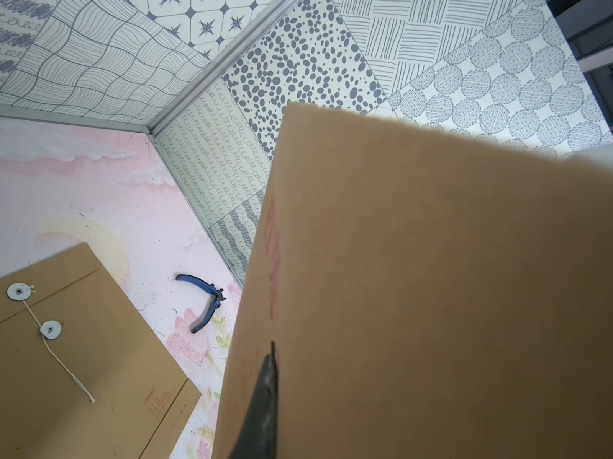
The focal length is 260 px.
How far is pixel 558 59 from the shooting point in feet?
1.998

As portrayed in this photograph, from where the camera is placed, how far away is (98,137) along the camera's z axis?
0.538m

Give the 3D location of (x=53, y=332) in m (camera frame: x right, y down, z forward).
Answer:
(-0.347, 0.133, 0.321)

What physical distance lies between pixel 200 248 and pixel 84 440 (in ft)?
1.423

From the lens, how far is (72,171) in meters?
0.449

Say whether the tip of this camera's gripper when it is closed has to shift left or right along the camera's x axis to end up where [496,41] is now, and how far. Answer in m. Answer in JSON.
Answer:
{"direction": "right", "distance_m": 0.430}

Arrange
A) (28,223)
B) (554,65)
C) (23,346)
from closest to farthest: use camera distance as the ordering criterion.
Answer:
1. (23,346)
2. (28,223)
3. (554,65)

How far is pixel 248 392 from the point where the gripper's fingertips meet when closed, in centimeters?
2.4

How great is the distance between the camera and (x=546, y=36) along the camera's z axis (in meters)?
0.602

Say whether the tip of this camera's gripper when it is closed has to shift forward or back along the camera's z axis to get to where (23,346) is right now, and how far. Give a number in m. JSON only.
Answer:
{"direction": "forward", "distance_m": 0.193}

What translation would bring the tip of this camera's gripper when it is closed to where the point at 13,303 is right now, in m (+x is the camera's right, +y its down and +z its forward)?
(-0.369, 0.043, 0.200)

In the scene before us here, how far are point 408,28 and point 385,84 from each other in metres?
0.122

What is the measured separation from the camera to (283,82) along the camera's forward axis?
0.699m

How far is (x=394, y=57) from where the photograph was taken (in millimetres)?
650

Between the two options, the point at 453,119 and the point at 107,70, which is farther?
the point at 453,119

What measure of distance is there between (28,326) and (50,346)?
0.119 ft

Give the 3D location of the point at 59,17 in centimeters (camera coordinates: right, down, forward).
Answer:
(-37.8, -30.5, 34.8)

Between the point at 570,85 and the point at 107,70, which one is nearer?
the point at 107,70

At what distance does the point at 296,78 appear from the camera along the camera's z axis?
0.693 m

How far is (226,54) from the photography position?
682 mm

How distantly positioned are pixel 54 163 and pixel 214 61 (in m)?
0.464

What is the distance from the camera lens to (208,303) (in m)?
0.619

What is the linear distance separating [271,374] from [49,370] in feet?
1.343

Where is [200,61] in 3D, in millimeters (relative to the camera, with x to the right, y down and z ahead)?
(-286, -421, 653)

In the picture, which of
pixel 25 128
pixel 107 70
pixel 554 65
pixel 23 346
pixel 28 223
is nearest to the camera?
pixel 23 346

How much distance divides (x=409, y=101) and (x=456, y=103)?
0.340 ft
